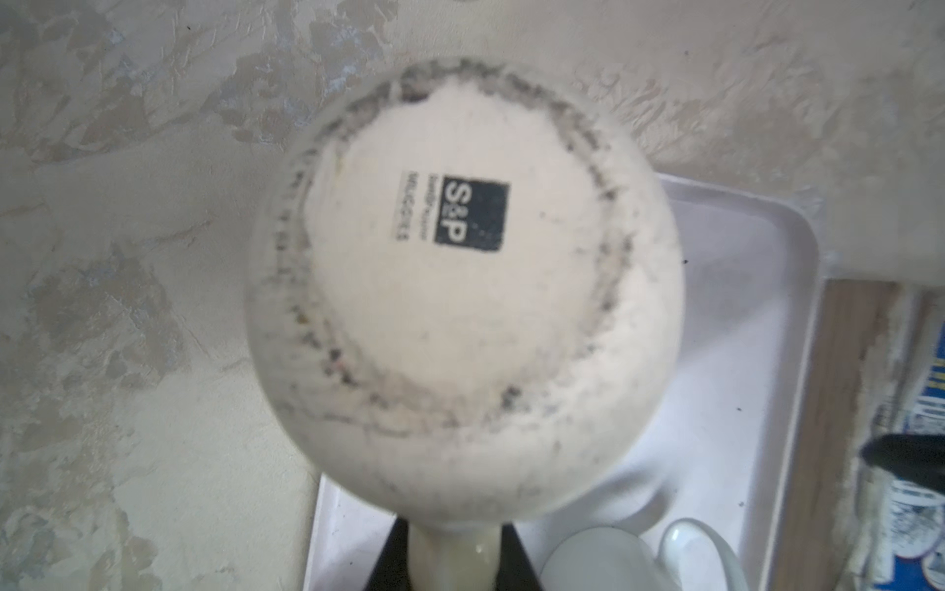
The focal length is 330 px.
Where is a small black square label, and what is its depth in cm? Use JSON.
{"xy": [470, 222], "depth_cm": 6.0}
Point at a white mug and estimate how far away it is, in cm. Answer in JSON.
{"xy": [602, 559], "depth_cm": 18.6}
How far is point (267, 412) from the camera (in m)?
0.202
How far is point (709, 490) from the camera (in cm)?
20.7
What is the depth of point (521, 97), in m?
0.064
